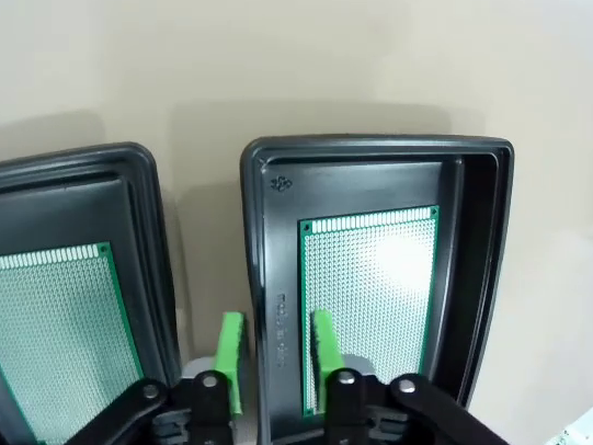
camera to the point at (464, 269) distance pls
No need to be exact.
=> around 20 cm
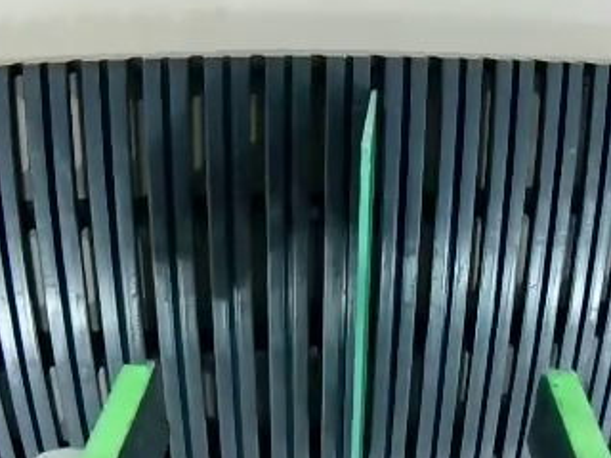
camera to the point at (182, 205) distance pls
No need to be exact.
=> around 18 cm
